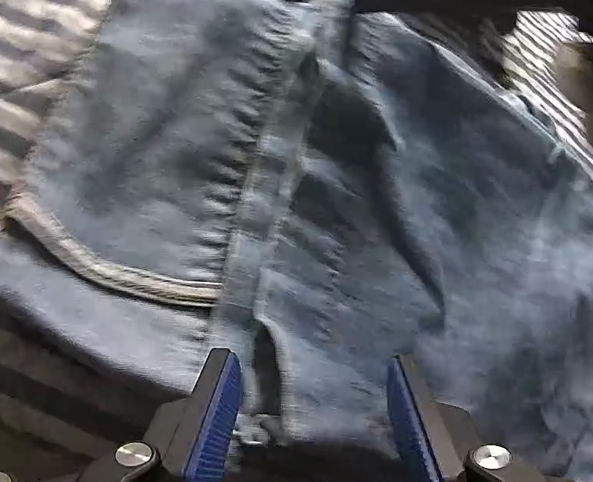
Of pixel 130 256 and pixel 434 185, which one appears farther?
pixel 434 185

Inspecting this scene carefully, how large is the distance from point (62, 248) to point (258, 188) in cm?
7.5

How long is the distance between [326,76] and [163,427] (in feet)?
0.546

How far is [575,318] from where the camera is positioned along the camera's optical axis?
0.240m

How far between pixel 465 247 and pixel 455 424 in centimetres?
14.6

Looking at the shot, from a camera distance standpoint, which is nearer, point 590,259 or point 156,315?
point 156,315

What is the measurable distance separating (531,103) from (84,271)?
313mm

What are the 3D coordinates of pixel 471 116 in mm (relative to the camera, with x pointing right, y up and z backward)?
(94, 68, -243)

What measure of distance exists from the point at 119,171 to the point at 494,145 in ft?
0.640

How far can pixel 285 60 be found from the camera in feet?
0.667

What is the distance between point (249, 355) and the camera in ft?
0.516

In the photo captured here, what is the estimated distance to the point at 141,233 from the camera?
0.520 ft

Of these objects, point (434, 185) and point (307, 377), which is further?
point (434, 185)

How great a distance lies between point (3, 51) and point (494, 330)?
25.3 centimetres

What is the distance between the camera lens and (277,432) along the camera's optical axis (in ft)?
0.492

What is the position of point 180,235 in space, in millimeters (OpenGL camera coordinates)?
(-40, 2, -164)

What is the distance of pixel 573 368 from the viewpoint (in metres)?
0.228

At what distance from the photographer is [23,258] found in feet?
0.449

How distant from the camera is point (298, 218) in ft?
0.597

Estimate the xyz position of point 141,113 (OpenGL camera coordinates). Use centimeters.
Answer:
(-5.8, 4.7, -17.0)

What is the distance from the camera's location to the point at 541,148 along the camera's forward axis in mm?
263
